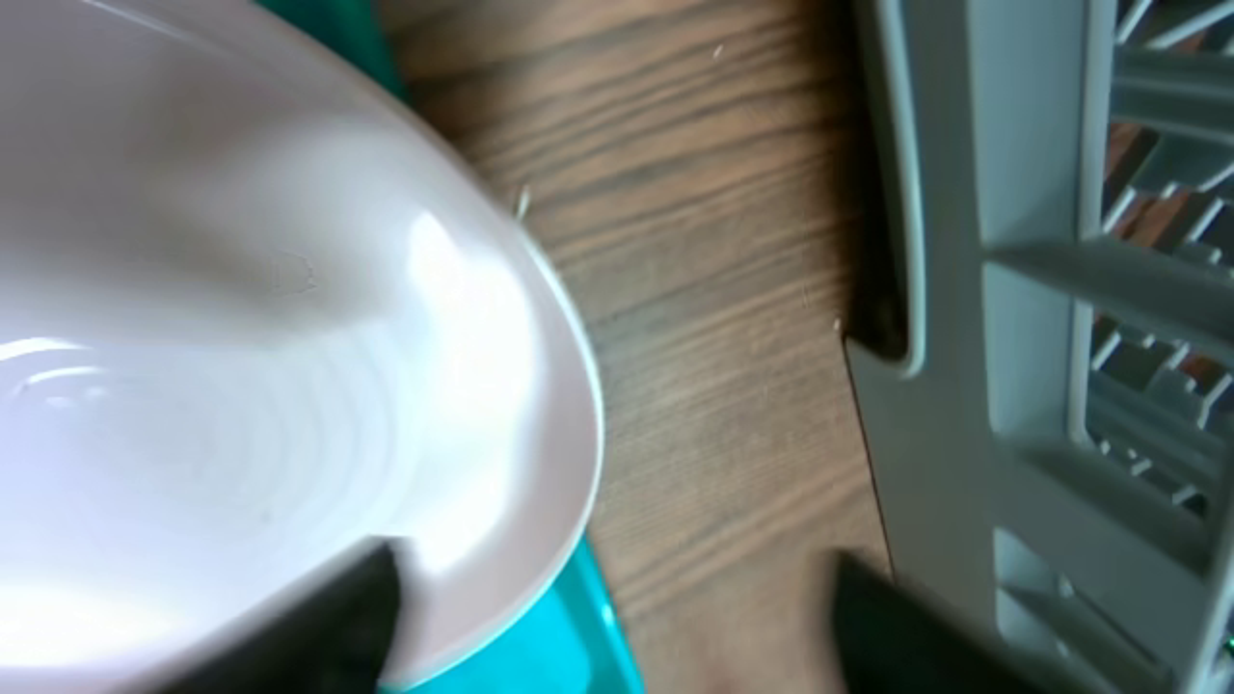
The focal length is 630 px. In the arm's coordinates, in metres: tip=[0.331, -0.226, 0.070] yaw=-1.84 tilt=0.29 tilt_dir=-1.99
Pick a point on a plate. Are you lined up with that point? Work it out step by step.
Plate: at (297, 369)
Where the gripper would land: (534, 350)
Error right in the image ≈ -0.054 m
Error up in the image ≈ 0.003 m
Image right, in the arm's axes = (cos(yaw), sin(yaw)) = (cos(-1.84), sin(-1.84)) = (-0.266, -0.964)
Image up, in the arm's axes = (-sin(yaw), cos(yaw)) = (0.964, -0.266)
Move = error right × image right + error up × image up = -0.054 × (-0.266, -0.964) + 0.003 × (0.964, -0.266) = (0.017, 0.051) m
Target = tip + move = (0.331, -0.226) + (0.017, 0.051) = (0.348, -0.175) m
Distance to move = √(0.017² + 0.051²) = 0.054 m
Lined up (within 0.02 m)? 0.054 ≥ 0.02, so no
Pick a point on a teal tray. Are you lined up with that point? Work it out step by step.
Teal tray: at (560, 654)
Where the gripper would land: (534, 350)
Error right in the image ≈ 0.004 m
Error up in the image ≈ -0.126 m
Image right, in the arm's axes = (cos(yaw), sin(yaw)) = (cos(-1.84), sin(-1.84)) = (-0.266, -0.964)
Image up, in the arm's axes = (-sin(yaw), cos(yaw)) = (0.964, -0.266)
Move = error right × image right + error up × image up = 0.004 × (-0.266, -0.964) + (-0.126) × (0.964, -0.266) = (-0.123, 0.030) m
Target = tip + move = (0.331, -0.226) + (-0.123, 0.030) = (0.208, -0.196) m
Distance to move = √((-0.123)² + 0.030²) = 0.127 m
Lined up (within 0.02 m)? 0.127 ≥ 0.02, so no
